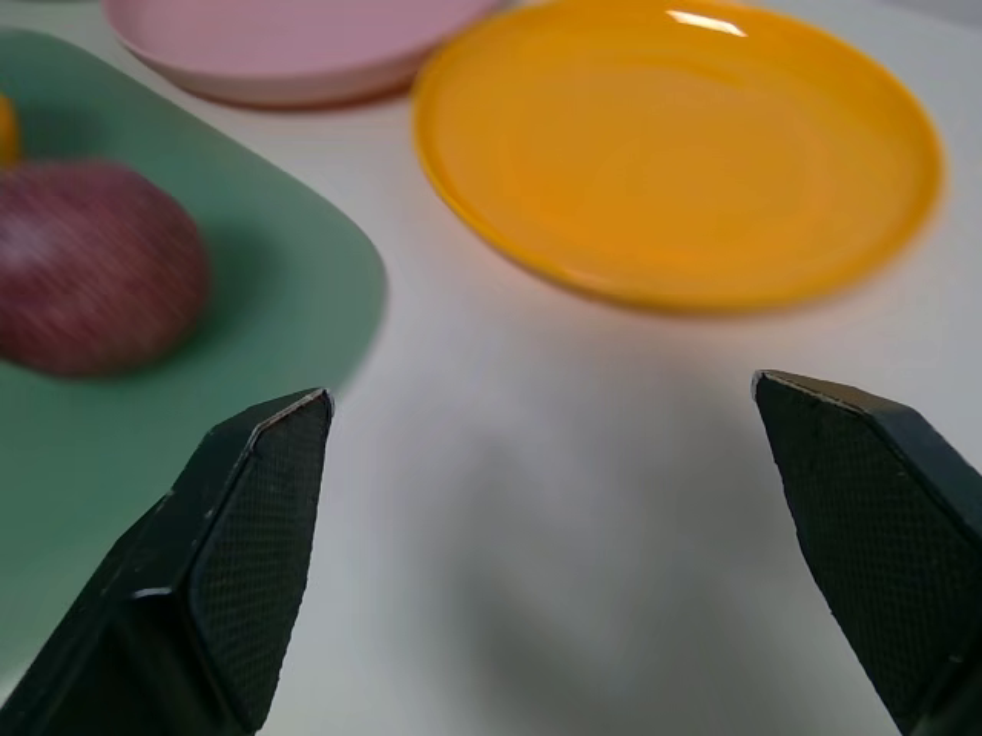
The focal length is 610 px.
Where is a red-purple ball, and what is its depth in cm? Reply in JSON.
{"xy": [92, 267], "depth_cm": 14.7}
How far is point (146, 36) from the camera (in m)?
0.307
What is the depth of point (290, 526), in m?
0.079
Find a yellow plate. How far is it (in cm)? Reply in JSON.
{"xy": [675, 138], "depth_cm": 26.4}
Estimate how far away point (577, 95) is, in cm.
28.1
